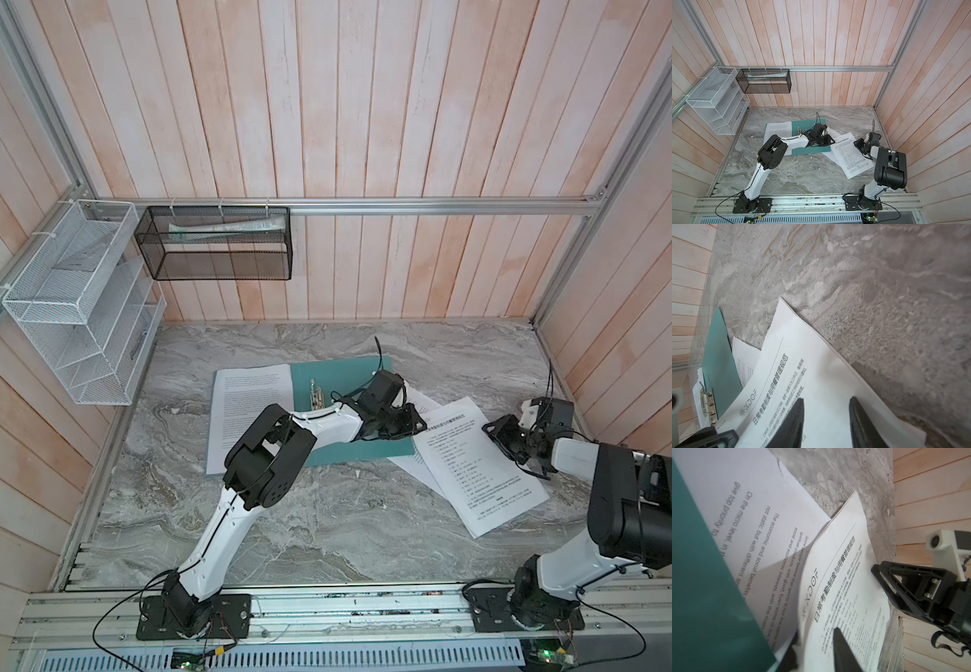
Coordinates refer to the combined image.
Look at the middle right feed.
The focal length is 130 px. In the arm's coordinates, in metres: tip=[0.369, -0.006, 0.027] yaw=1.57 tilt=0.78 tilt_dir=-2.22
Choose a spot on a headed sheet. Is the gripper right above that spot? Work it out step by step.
Headed sheet: pixel (810, 359)
Where the gripper would land: (834, 398)
Gap right in the image ≈ -0.026 m
Gap up in the image ≈ 0.027 m
Image right, in the arm's axes = (cos(yaw), sin(yaw)) = (cos(1.57), sin(1.57)) = (0.001, 1.000)
Image up, in the arm's axes = (-sin(yaw), cos(yaw)) = (-1.000, 0.001)
Move = gap right * image right + gap up * image up = -0.026 * (0.001, 1.000) + 0.027 * (-1.000, 0.001) = (-0.027, -0.026) m
Goal = tip + move = (0.369, -0.006) + (-0.027, -0.026) = (0.342, -0.032) m
Distance to move = sqrt((-0.027)^2 + (-0.026)^2) = 0.037 m
Lined up (within 0.02 m)? 0.037 >= 0.02, so no
